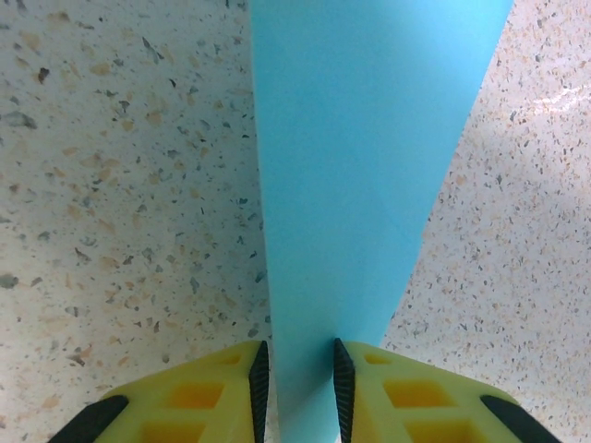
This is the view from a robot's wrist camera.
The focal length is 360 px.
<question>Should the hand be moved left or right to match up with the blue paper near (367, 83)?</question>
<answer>Right.</answer>
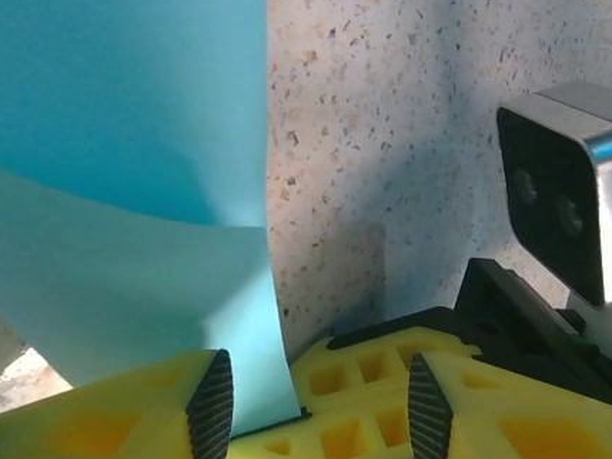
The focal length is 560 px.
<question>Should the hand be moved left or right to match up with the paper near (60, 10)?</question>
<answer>Left.</answer>
